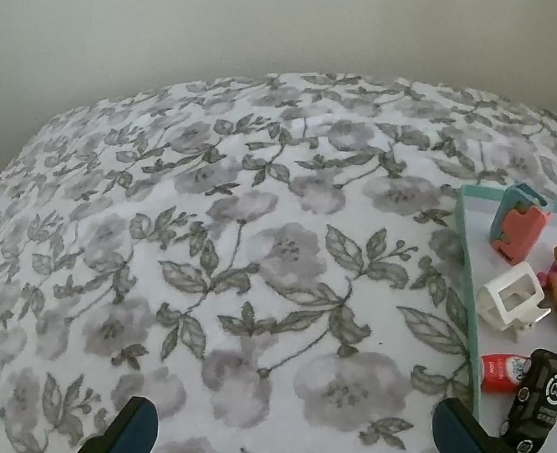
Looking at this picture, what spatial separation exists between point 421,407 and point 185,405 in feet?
0.548

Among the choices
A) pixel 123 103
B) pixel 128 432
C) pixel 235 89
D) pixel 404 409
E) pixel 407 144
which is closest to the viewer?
pixel 128 432

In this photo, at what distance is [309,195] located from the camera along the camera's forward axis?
0.342 metres

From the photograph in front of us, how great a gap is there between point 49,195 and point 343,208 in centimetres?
43.8

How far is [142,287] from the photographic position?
0.980 ft

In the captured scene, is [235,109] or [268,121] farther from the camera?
[235,109]

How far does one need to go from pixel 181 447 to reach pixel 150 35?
68.7 cm

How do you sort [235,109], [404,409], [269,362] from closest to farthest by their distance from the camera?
[404,409] < [269,362] < [235,109]

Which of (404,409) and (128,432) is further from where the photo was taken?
(404,409)

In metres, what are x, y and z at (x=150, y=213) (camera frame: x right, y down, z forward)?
(-0.139, -0.019, 0.366)

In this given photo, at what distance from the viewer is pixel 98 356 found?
0.843ft

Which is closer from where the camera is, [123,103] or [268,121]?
[268,121]

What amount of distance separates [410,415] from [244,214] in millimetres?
231

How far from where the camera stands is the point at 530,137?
0.378 m

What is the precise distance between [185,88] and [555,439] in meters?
0.704

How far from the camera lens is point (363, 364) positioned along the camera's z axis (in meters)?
0.222

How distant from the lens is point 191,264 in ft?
1.005

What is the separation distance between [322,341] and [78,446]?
216 millimetres

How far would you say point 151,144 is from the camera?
1.566ft

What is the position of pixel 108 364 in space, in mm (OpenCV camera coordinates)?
(-145, 108, 251)

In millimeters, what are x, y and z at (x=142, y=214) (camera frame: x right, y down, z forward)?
(-150, -18, 367)

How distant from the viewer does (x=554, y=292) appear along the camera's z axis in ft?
0.676

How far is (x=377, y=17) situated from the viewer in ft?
1.567
